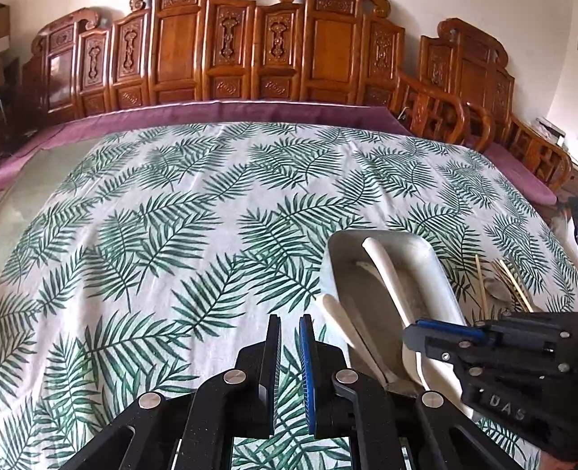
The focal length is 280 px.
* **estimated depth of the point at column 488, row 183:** 54.7 cm
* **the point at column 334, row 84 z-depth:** 112.8 cm
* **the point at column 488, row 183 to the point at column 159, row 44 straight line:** 138.1 cm
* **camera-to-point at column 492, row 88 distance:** 109.8 cm
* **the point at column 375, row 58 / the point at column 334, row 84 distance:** 25.0 cm
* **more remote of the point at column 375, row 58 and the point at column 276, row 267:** The point at column 375, row 58
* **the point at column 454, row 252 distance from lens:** 35.2 cm
